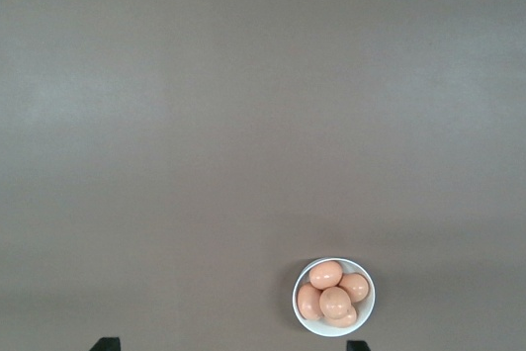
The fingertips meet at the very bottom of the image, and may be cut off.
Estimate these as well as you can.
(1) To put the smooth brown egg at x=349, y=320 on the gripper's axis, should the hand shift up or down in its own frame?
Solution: Down
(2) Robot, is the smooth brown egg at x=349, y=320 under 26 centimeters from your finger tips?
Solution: No
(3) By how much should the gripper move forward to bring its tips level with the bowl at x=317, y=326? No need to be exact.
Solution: 37 centimeters
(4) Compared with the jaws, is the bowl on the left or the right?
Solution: Right
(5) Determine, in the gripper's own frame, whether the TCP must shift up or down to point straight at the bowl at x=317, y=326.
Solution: Down
